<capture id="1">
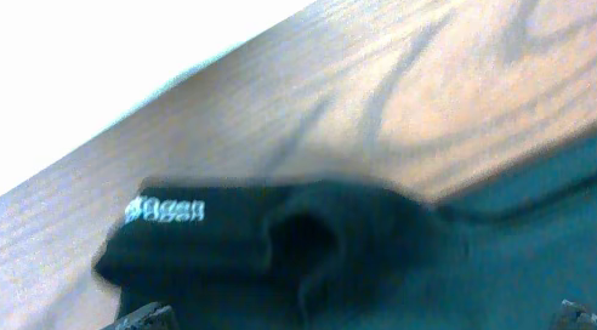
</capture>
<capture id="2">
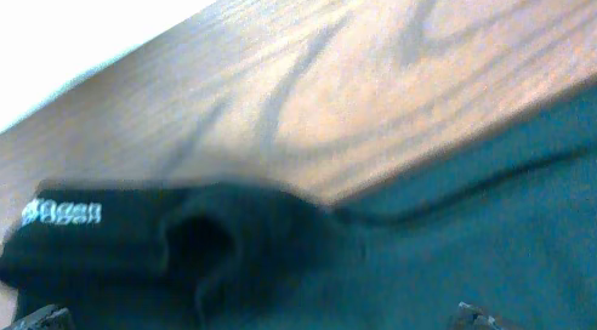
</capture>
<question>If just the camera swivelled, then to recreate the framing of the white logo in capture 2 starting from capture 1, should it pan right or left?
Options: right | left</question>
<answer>right</answer>
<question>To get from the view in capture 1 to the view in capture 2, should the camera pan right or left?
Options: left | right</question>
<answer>right</answer>
